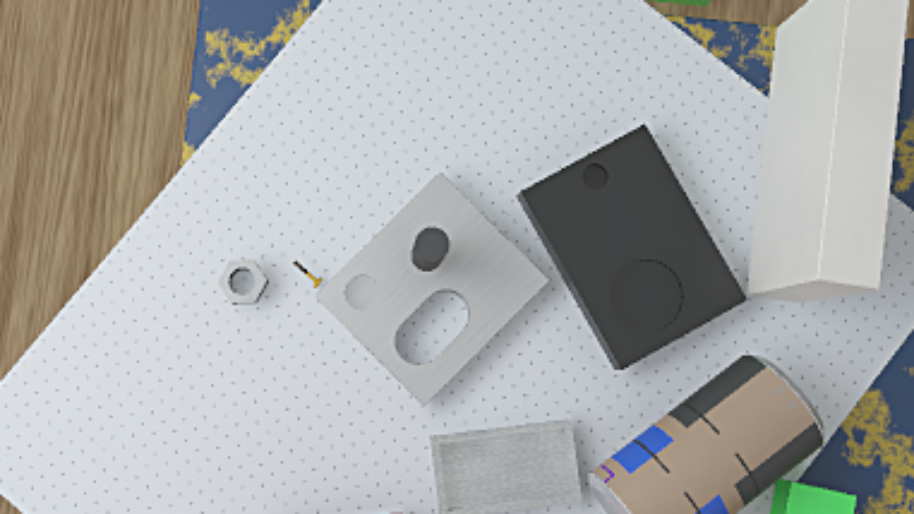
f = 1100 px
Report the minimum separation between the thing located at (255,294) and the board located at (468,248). 3.1 centimetres.
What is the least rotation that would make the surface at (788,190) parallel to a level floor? 90 degrees.
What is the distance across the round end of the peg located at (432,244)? 1.9 centimetres.
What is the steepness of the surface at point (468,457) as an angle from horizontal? 0 degrees.
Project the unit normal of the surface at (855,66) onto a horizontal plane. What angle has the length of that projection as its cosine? 89 degrees.
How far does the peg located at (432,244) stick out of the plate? 5.8 centimetres.
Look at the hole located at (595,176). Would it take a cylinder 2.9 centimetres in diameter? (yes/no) No.
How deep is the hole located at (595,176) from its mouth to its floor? 0.6 centimetres.
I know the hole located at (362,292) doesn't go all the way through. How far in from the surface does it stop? 0.4 centimetres.
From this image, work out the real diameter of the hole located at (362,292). 2.1 centimetres.
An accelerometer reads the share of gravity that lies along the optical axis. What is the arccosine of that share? 8 degrees.
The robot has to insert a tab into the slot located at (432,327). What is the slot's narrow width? 2.9 centimetres.
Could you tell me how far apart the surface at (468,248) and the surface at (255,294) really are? 13.1 centimetres.
